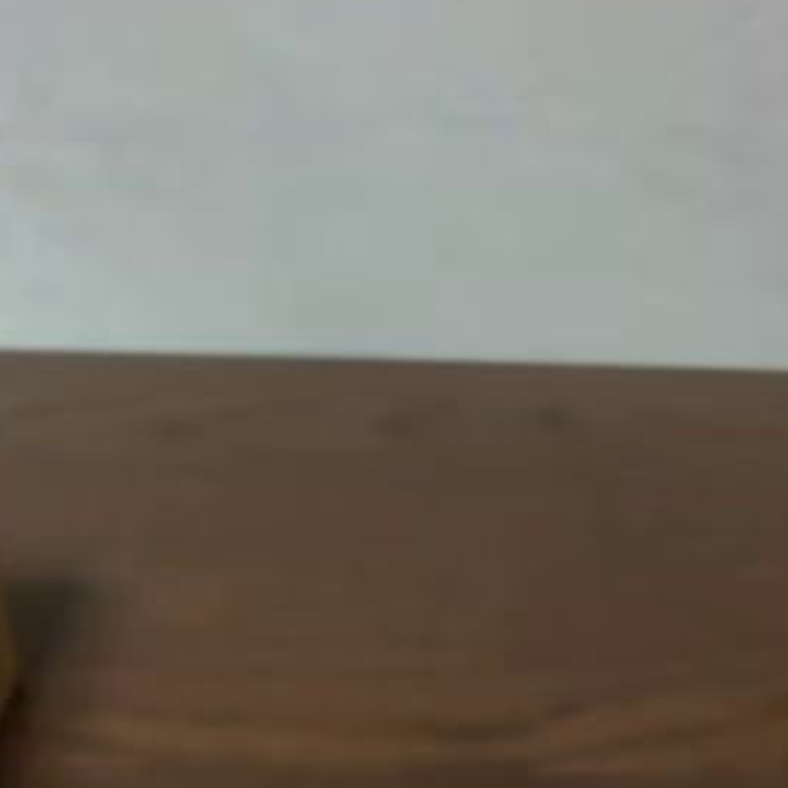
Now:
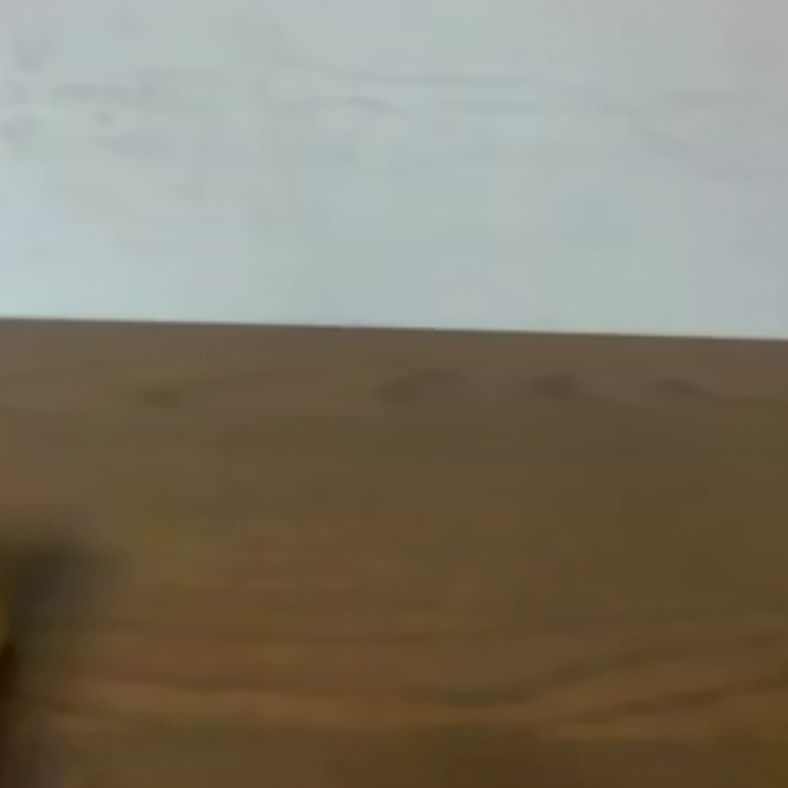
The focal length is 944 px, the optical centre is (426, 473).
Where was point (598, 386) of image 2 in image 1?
[593, 417]
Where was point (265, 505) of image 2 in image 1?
[268, 539]
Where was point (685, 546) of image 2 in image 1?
[680, 578]
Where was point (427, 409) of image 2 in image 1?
[426, 441]
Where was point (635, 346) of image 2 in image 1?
[630, 375]
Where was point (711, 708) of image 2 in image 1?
[706, 742]
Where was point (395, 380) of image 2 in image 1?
[394, 412]
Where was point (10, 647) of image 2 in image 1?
[20, 684]
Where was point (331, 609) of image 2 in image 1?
[335, 644]
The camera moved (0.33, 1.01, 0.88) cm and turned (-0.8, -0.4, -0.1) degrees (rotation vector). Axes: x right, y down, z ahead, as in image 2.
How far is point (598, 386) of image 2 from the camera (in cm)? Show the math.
Match in image 1: (593, 417)
Lens distortion: small
With the camera's turn undone = (593, 417) rotated by (0.8, 0.4, 0.1) degrees = (600, 404)
Disparity in y = 404 − 386 = 18 px
Pixels from centre = 404 − 473 = -69 px
Depth = (focal length × move down − pixels from centre × move ahead) ÷ disparity = (944 × 1.01 − (-69) × 0.88) ÷ 18 = (953.44 − (-60.72)) ÷ 18 = 1014.16 ÷ 18 = 56.3 cm
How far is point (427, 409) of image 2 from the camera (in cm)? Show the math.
Match in image 1: (426, 441)
Lens distortion: small
With the camera's turn undone = (426, 441) rotated by (0.8, 0.4, 0.1) degrees = (433, 428)
Disparity in y = 428 − 409 = 19 px
Pixels from centre = 428 − 473 = -45 px
Depth = (focal length × move down − pixels from centre × move ahead) ÷ disparity = (944 × 1.01 − (-45) × 0.88) ÷ 19 = (953.44 − (-39.6)) ÷ 19 = 993.04 ÷ 19 = 52.3 cm
